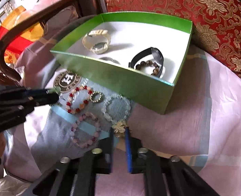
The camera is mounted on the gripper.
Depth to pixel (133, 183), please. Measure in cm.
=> About 10.0 cm
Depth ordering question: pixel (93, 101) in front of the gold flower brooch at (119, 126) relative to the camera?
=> No
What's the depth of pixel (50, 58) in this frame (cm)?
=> About 25.4 cm
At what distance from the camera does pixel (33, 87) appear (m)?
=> About 0.240 m
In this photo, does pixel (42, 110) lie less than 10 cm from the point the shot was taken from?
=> No
